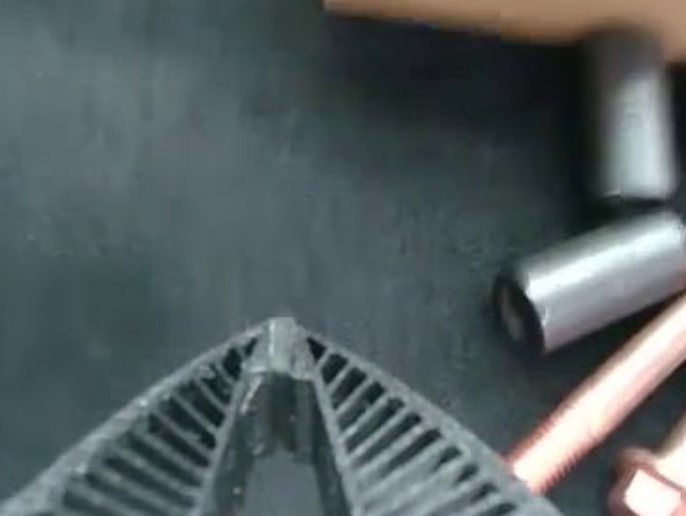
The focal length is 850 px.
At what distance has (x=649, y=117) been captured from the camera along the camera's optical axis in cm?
15.4

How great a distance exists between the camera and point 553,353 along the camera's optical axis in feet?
0.516

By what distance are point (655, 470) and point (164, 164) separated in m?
0.098

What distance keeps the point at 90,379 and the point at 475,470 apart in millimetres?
71

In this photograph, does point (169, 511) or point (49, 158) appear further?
point (49, 158)

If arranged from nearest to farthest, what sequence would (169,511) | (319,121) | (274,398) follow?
(169,511)
(274,398)
(319,121)

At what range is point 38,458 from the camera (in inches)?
5.38

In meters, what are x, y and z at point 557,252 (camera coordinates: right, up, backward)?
(0.038, 0.001, -0.151)

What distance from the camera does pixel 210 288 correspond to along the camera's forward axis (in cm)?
14.6

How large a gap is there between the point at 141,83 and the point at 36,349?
49 mm

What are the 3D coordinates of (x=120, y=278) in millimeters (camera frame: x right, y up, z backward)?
(-37, -3, -144)

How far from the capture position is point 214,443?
104 millimetres

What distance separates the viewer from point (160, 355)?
14.3cm

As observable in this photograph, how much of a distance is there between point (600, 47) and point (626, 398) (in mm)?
66

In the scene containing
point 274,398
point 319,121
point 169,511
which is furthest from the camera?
point 319,121

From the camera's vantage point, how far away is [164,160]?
0.149 metres

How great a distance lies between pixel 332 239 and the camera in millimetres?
152

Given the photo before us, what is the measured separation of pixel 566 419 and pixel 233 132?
0.077 m

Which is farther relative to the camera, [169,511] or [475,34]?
[475,34]

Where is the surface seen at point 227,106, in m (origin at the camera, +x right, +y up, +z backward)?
(-0.021, 0.027, -0.153)

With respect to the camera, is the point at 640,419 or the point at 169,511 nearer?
the point at 169,511

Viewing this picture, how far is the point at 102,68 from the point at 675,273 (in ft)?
0.354

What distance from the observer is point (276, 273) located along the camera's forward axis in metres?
0.149
